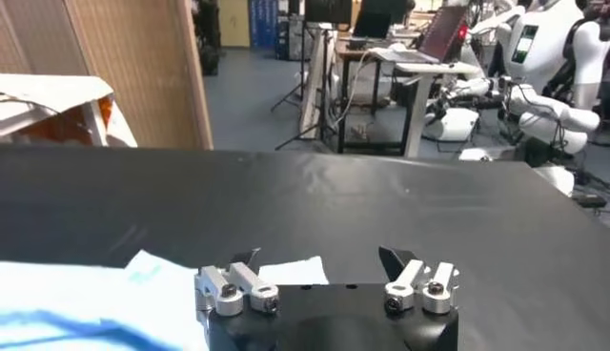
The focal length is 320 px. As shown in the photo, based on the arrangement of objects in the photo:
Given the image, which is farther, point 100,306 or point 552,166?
point 552,166

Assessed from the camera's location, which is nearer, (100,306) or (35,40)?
(100,306)

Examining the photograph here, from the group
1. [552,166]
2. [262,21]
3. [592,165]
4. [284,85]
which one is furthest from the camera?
[262,21]

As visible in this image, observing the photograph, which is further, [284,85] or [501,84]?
[284,85]

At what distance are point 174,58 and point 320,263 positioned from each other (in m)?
1.813

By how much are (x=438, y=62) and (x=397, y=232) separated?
129.2 cm

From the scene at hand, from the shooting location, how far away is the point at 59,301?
295mm

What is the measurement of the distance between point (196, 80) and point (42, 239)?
118.8 centimetres

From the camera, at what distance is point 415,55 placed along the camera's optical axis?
5.191 ft

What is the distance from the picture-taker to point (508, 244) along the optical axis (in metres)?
0.378

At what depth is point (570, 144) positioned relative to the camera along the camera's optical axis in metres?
1.639

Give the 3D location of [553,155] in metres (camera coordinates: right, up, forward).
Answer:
(1.356, 0.136, 1.704)

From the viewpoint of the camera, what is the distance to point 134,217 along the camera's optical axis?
40.9 cm

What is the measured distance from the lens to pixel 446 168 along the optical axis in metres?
0.543

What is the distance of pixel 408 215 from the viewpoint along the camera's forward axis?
425 mm

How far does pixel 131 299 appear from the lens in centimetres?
29.8

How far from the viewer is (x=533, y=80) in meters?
1.449

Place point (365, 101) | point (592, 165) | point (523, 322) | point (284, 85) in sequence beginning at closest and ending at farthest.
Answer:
point (523, 322) → point (592, 165) → point (365, 101) → point (284, 85)

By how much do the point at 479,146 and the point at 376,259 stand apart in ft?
9.007

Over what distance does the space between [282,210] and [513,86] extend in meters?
1.213

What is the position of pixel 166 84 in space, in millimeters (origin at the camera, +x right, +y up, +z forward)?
(-819, 562, 1823)

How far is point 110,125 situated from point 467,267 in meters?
1.275

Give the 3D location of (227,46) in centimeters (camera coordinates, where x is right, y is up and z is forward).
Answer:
(-166.1, 281.9, 655.6)
